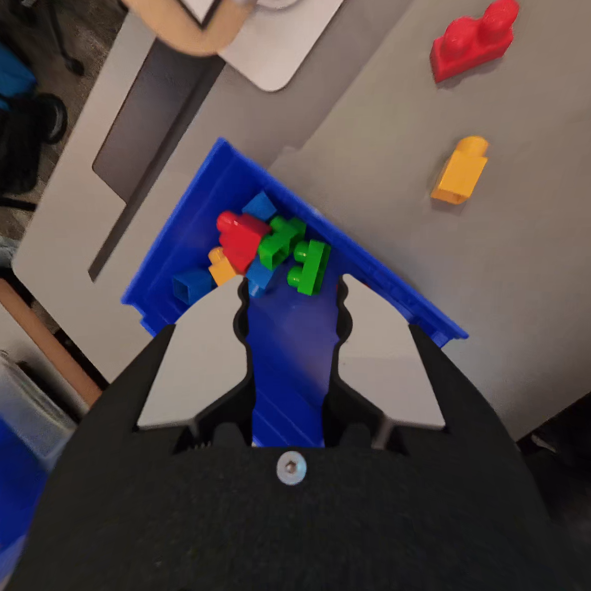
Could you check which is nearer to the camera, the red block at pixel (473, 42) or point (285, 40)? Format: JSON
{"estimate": "red block at pixel (473, 42)"}
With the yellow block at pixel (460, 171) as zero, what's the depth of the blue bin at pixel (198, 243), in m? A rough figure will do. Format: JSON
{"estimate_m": 0.06}
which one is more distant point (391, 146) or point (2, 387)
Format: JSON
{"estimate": "point (2, 387)"}
